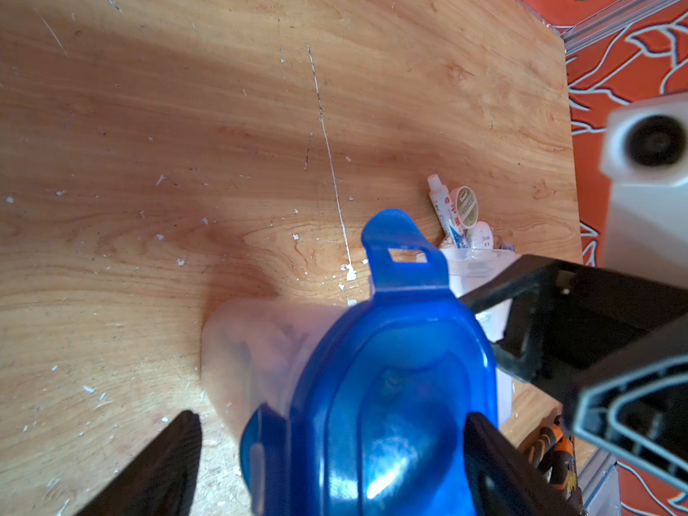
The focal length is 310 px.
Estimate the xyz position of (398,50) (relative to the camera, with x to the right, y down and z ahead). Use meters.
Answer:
(0.054, -0.193, 0.303)

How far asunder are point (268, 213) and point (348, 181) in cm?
7.8

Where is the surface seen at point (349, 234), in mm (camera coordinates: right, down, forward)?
(5, -19, 256)

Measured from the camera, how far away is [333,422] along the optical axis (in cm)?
7.7

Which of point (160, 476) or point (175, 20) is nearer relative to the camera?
point (160, 476)

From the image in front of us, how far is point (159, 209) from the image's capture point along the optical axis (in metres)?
0.175

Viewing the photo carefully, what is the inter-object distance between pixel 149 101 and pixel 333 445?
197 millimetres

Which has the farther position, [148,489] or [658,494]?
[658,494]

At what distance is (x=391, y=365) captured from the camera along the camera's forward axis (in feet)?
0.286

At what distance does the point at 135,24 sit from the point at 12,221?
0.120 meters

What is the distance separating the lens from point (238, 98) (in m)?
0.206

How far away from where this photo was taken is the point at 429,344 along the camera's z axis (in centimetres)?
9.6

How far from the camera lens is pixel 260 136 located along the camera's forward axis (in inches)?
8.44

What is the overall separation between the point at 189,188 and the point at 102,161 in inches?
1.71

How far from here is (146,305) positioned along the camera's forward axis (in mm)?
170

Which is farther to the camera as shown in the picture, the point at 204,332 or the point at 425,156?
the point at 425,156

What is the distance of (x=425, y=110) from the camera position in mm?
323
